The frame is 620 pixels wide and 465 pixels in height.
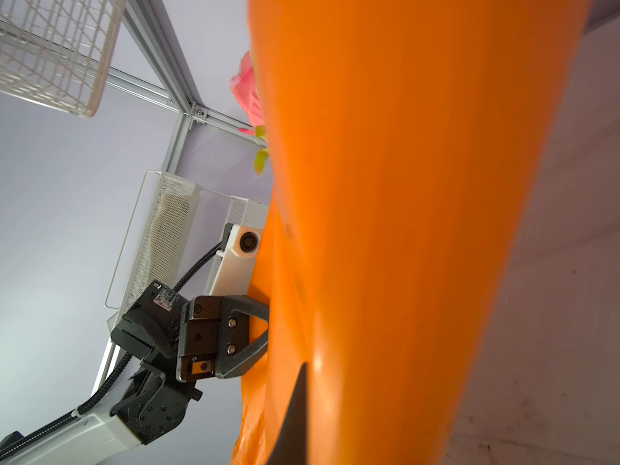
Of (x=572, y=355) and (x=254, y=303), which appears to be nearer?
(x=572, y=355)

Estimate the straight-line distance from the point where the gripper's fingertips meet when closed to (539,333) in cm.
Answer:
14.5

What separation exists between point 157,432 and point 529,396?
14.46 inches

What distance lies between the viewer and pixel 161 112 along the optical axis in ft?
2.104

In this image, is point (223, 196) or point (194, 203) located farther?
point (223, 196)

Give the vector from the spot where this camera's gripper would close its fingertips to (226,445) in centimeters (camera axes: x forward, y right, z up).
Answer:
(65.4, -23.1, -50.3)

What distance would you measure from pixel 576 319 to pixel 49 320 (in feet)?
2.948

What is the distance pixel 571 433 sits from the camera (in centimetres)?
12.7

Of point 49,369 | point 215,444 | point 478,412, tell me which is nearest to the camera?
point 478,412

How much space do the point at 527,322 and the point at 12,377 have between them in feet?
3.136

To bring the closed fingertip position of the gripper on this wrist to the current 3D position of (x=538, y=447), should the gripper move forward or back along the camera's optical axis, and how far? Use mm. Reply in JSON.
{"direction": "forward", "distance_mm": 43}

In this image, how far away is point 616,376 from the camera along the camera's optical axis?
0.117 metres

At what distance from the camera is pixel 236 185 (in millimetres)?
702

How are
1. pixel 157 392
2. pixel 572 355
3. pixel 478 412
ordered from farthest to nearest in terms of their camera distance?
pixel 157 392, pixel 478 412, pixel 572 355

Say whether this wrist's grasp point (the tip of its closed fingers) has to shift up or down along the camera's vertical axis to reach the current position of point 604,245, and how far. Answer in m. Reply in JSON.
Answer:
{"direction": "up", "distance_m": 0.041}

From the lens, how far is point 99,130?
0.620 m

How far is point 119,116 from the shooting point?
62.6 cm

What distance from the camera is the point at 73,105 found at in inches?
7.64

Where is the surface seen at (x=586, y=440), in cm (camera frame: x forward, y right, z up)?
(12.2, 13.4, -9.4)

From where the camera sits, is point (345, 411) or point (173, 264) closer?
point (345, 411)

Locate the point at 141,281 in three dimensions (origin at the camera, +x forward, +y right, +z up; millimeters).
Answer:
(536, -332, -90)

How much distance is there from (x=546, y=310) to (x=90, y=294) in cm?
82.4

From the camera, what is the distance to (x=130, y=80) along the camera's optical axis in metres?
0.607

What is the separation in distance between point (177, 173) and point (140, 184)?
0.084 m

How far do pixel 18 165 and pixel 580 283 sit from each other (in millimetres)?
922

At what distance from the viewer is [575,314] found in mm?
136

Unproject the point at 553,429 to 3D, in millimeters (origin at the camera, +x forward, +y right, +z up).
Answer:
(135, 130, -98)
